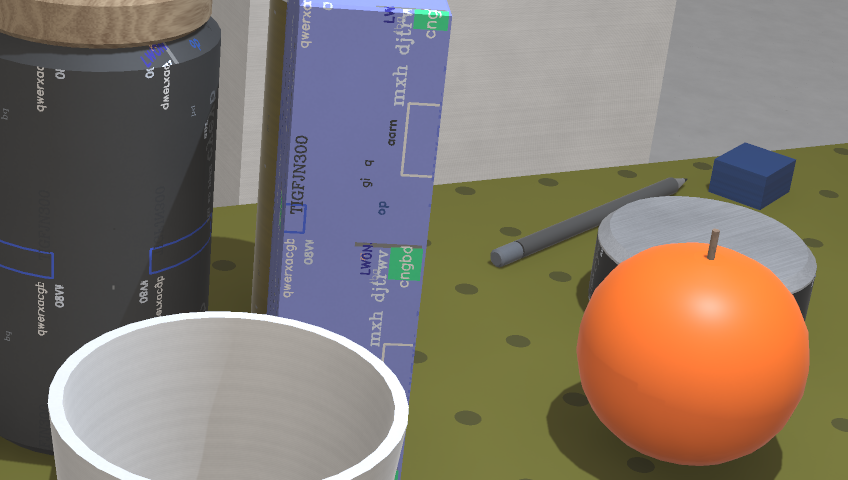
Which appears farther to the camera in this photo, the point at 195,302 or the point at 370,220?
the point at 195,302

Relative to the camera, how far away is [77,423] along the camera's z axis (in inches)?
14.11

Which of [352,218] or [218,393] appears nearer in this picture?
[218,393]

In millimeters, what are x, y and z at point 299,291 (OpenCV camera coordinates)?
(-34, 14, 446)

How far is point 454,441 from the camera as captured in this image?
21.52 inches

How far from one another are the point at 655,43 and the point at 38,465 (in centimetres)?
152.7

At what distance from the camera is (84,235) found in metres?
0.48

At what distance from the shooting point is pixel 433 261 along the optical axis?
2.190 ft

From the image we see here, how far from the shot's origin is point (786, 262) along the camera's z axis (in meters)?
0.62

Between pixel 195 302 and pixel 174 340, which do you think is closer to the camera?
pixel 174 340

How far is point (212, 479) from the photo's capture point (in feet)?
1.30

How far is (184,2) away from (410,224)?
0.309ft

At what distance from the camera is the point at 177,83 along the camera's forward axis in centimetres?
47.0

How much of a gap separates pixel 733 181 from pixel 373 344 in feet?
1.12

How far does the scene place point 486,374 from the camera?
589 millimetres

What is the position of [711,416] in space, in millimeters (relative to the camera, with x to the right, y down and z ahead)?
(90, 55, 511)

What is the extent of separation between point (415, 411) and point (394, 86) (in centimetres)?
17.1

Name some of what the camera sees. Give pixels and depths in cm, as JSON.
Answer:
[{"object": "block", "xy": [752, 175], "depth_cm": 74.6}]
